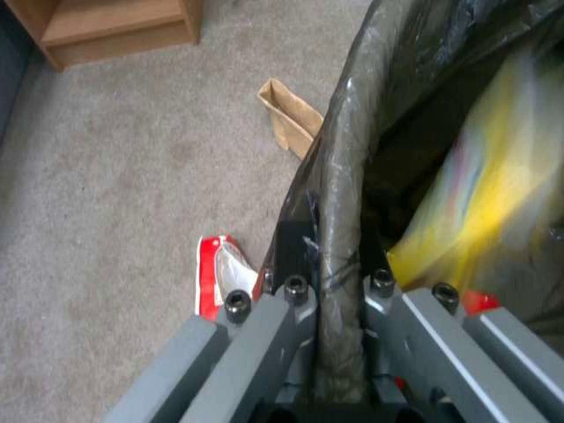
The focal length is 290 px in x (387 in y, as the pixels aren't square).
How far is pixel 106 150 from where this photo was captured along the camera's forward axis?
0.646 meters

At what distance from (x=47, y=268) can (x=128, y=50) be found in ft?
1.477

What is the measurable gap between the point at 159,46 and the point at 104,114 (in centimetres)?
19.2

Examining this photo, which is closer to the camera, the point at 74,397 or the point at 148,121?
the point at 74,397

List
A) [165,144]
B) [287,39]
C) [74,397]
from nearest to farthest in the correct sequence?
[74,397] < [165,144] < [287,39]

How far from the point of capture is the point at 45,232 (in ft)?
1.923

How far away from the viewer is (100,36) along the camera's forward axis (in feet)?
2.322

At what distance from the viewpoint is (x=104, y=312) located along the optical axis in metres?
0.506

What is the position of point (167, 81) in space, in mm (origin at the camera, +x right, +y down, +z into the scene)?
(-279, -249, 697)

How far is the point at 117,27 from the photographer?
0.696m

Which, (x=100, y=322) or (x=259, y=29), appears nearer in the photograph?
(x=100, y=322)

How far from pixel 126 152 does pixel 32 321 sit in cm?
29.6

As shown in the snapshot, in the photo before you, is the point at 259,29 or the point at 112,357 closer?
the point at 112,357

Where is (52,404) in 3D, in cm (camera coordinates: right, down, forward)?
(-37.1, 22.6, 46.1)

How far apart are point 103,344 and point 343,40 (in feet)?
2.209

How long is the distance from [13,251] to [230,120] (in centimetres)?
48.3

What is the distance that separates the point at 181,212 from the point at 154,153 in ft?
0.464

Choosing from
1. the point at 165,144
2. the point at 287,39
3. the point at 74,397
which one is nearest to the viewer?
the point at 74,397

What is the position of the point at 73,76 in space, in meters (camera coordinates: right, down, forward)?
(-0.554, -0.282, 0.753)

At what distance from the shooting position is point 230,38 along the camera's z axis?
0.724 m

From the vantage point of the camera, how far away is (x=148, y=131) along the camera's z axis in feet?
2.123

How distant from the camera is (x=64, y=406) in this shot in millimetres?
458

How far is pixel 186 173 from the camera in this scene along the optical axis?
0.590 metres
